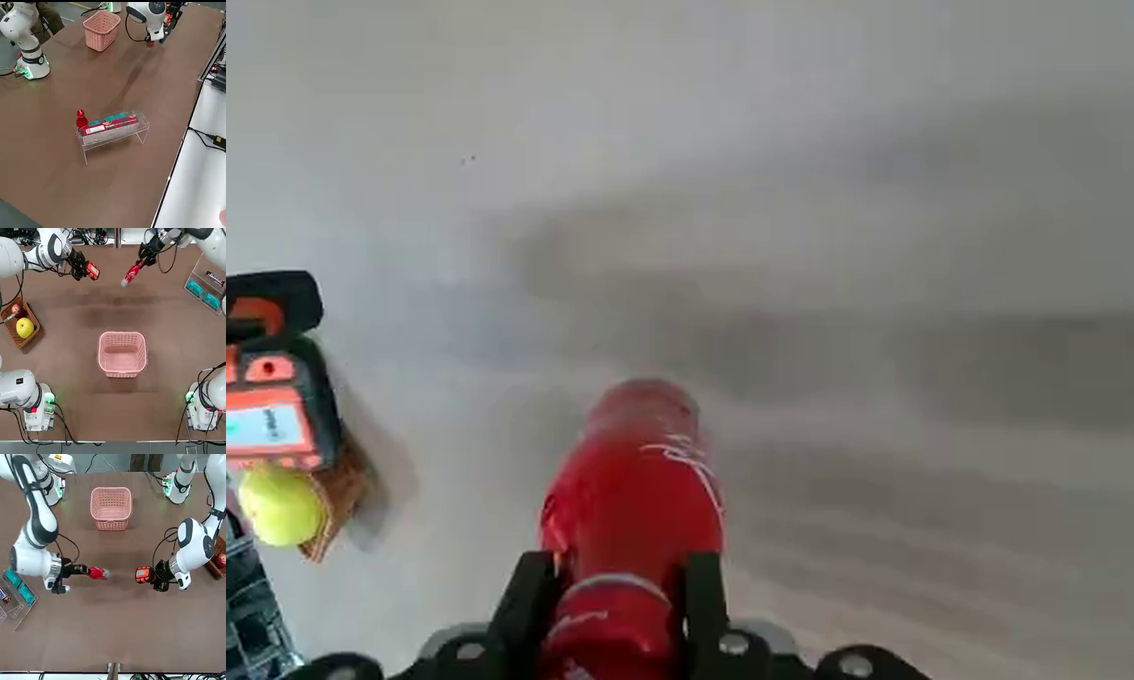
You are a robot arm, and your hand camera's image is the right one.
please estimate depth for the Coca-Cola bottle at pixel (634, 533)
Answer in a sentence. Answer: From the viewpoint of this photo, the Coca-Cola bottle at pixel (634, 533) is 15.6 cm away.
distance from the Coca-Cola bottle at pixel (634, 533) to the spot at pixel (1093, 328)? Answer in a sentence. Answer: A straight line from the Coca-Cola bottle at pixel (634, 533) to the spot at pixel (1093, 328) would be 24.4 cm long.
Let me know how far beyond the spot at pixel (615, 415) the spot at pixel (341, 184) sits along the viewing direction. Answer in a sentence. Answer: Subtracting the depth of the spot at pixel (615, 415) from that of the spot at pixel (341, 184) gives 43.6 cm.
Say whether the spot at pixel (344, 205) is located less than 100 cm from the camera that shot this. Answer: yep
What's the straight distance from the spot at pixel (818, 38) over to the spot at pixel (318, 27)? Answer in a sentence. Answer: A straight line from the spot at pixel (818, 38) to the spot at pixel (318, 27) would be 47.0 cm long.
